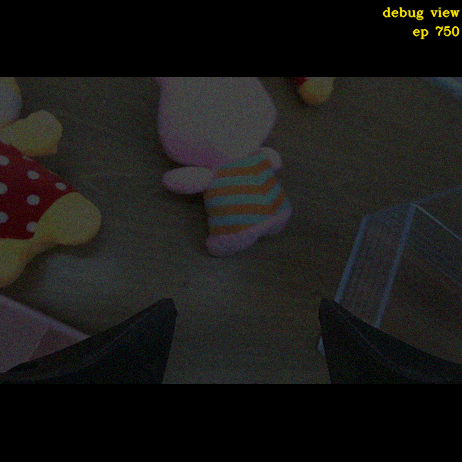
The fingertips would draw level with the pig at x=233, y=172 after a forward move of 7.1 inches.
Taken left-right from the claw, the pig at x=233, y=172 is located 0.7 inches left.
